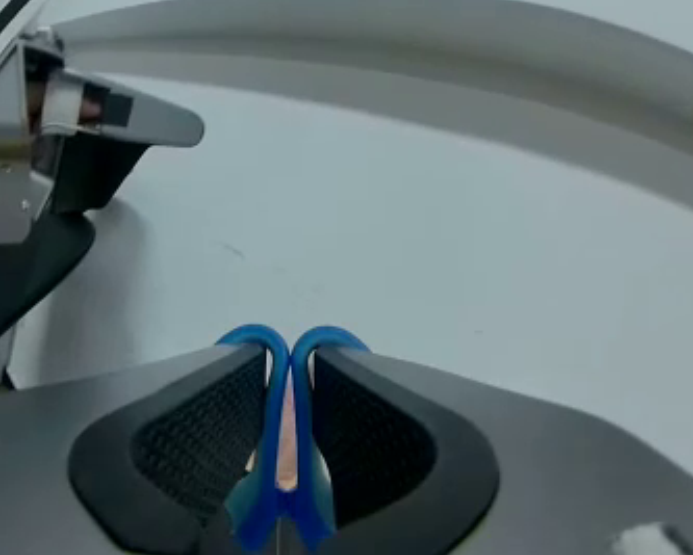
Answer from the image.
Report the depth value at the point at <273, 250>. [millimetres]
Maybe 592 millimetres.
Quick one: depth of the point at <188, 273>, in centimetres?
The depth is 64.6 centimetres.
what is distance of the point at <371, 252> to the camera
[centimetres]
54.7 centimetres, roughly.
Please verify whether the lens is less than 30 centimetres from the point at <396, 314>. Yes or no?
No
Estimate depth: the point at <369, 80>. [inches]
Maybe 21.0 inches.
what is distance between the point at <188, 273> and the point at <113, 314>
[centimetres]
About 29.9 centimetres apart.
